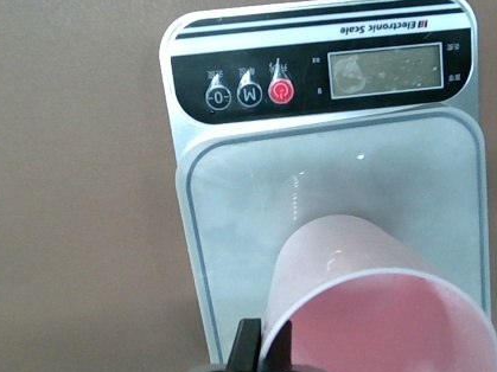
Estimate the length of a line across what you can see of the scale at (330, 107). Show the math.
Actual span ≈ 14.2 cm
Edges: (177, 191), (484, 154)
Span in pixels = sqrt((484 - 177)^2 + (191 - 154)^2) = 309 px
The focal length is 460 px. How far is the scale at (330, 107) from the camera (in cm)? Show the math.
Depth = focal length * actual span / span in pixels = 460 * 14.2 / 309 = 21.1 cm
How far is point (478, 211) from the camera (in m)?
0.22
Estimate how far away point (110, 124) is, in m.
0.23
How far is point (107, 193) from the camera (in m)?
0.24
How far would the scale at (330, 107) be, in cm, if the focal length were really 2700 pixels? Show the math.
Depth = focal length * actual span / span in pixels = 2700 * 14.2 / 309 = 124.1 cm
